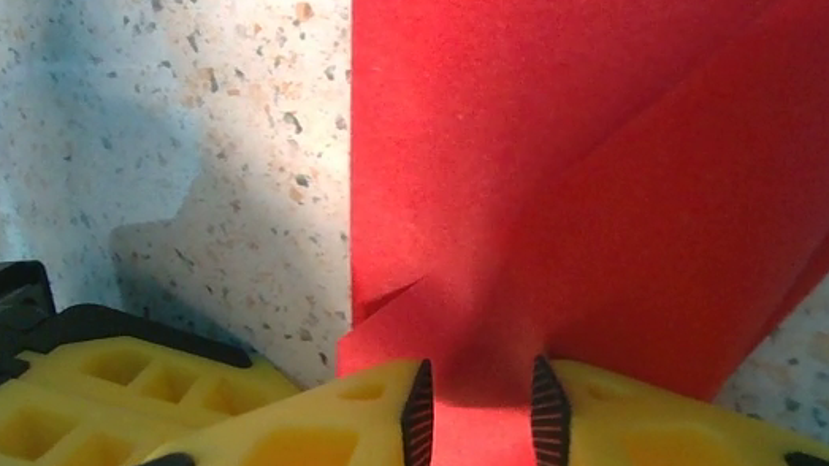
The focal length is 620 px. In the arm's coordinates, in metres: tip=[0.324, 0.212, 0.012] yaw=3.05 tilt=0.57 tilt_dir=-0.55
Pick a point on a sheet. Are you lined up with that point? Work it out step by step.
Sheet: pixel (601, 122)
Spot straight below the gripper: (489, 386)
Error right in the image ≈ 0.017 m
Error up in the image ≈ 0.043 m
Image right, in the arm's axes = (cos(yaw), sin(yaw)) = (cos(3.05), sin(3.05)) = (-0.996, 0.091)
Image up, in the arm's axes = (-sin(yaw), cos(yaw)) = (-0.091, -0.996)
Move = error right · image right + error up · image up = 0.017 · (-0.996, 0.091) + 0.043 · (-0.091, -0.996) = (-0.021, -0.041) m
Target = tip + move = (0.324, 0.212) + (-0.021, -0.041) = (0.303, 0.171) m
Distance to move = √((-0.021)² + (-0.041)²) = 0.046 m
Lined up (within 0.02 m)? 0.046 ≥ 0.02, so no
